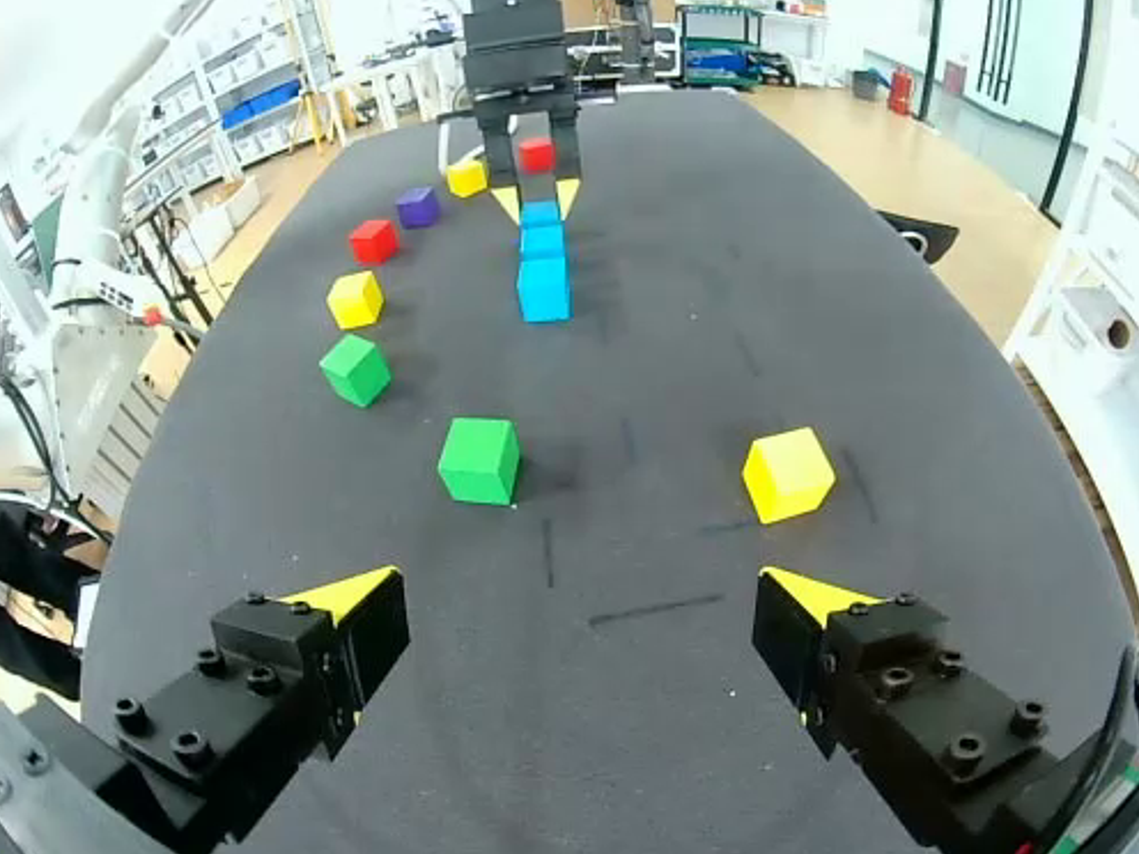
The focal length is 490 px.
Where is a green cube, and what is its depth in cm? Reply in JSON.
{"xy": [478, 457], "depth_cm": 21.5}
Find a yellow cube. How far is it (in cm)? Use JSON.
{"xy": [784, 474], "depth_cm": 19.9}
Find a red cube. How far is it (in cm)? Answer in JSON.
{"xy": [377, 239], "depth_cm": 37.7}
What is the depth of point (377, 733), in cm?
15.9
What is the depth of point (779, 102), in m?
3.085
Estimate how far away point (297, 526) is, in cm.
22.8
